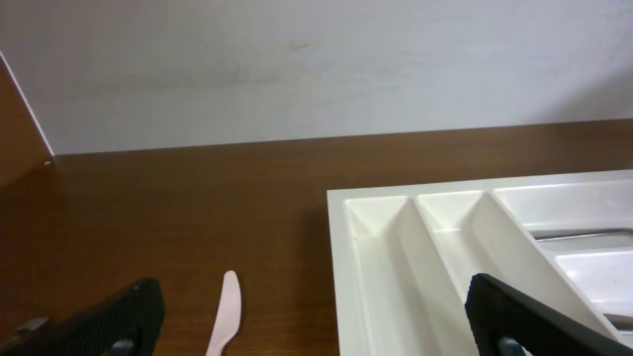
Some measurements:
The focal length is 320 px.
Estimate the true distance between the surface at (269,223) and the surface at (285,304).
about 12.5cm
Depth check: which is nearer the camera, the surface at (269,223) or the surface at (518,95)?
the surface at (269,223)
Can you estimate how far the surface at (536,277) is from the surface at (133,95)?
about 64.9cm
Depth check: is the surface at (617,108) in front of the surface at (285,304) from the camera's point of view? Write 1 for yes and 0 for no.
0
I'm checking: the surface at (536,277) further than 11cm from the camera? Write 1 for yes and 0 for no.
1
I need to know if the surface at (133,95) is closer than 23cm to the camera. Write 1 for yes and 0 for no.
0
What depth does the camera see the surface at (161,108) at?
about 59.2cm
Length of the straight line joining the surface at (617,108) and the surface at (518,95)?
about 19.4cm
